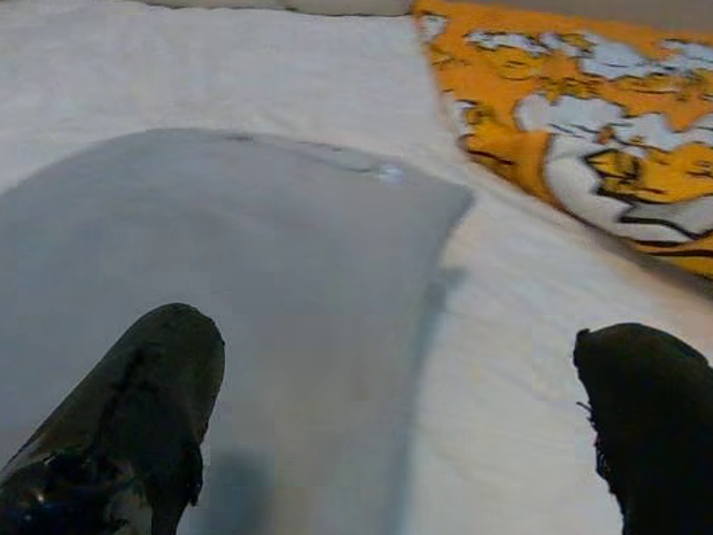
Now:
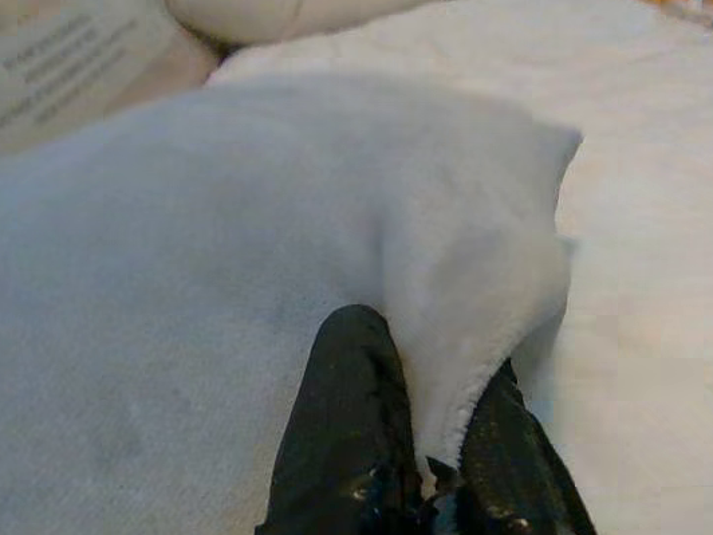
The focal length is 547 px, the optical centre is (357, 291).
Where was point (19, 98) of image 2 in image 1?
out of view
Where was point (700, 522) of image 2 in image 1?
out of view
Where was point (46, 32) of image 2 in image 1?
out of view
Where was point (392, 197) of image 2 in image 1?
out of view
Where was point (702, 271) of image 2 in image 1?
hidden
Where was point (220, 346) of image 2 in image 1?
out of view
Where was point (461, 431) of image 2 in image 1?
out of view
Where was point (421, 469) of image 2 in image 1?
on the gripper
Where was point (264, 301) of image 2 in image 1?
out of view
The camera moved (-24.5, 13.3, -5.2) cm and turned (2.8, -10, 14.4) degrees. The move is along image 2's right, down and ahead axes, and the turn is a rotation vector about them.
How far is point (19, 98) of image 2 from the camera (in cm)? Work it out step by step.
Same point in image 1: out of view, so can't triangulate
Depth by eye ≈ 59.4 cm
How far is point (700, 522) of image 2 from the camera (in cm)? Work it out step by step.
Same point in image 1: out of view, so can't triangulate
Depth by eye ≈ 22.5 cm
